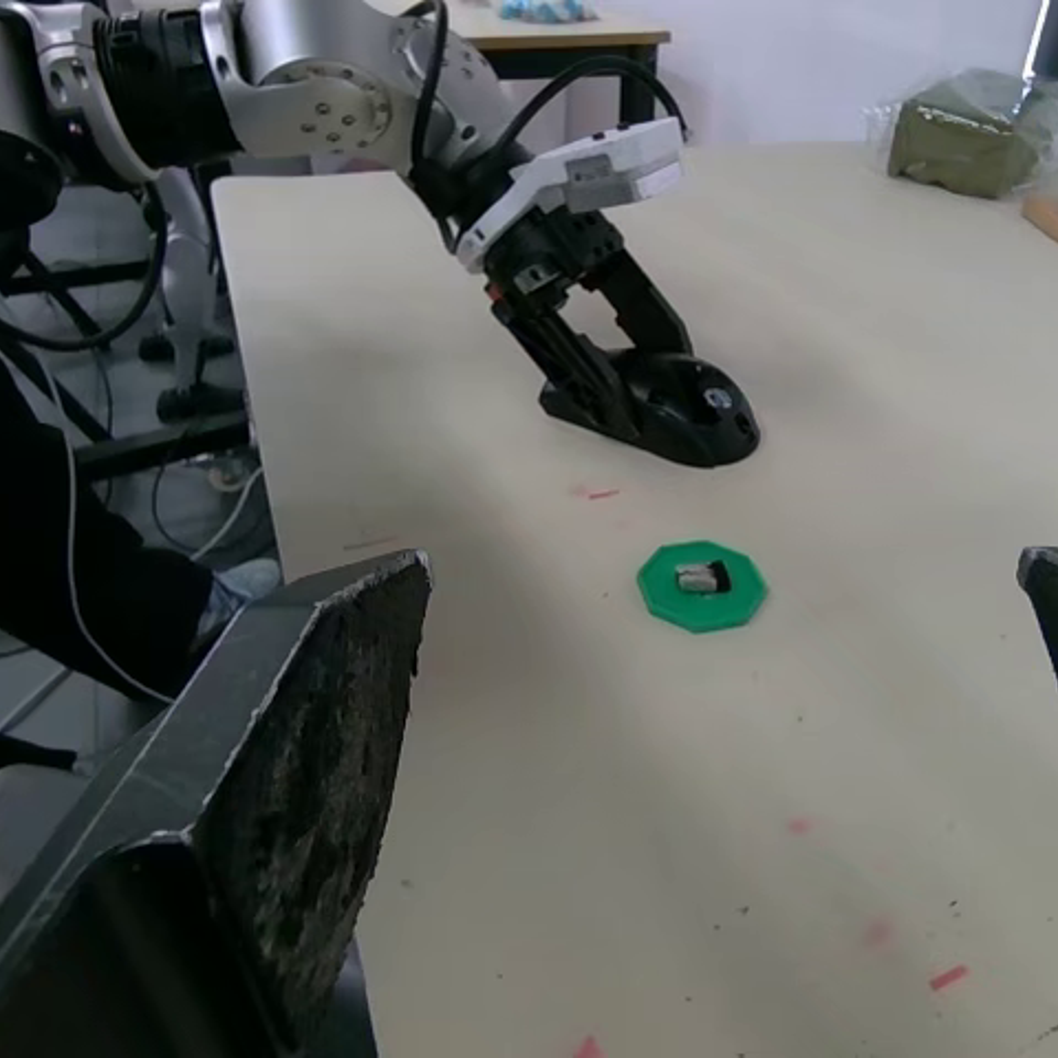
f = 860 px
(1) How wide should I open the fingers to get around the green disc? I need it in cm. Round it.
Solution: Roughly 5 centimeters.
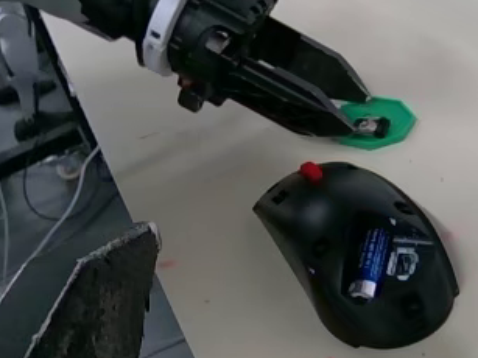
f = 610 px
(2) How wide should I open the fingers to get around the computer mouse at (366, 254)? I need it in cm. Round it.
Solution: Roughly 6 centimeters.
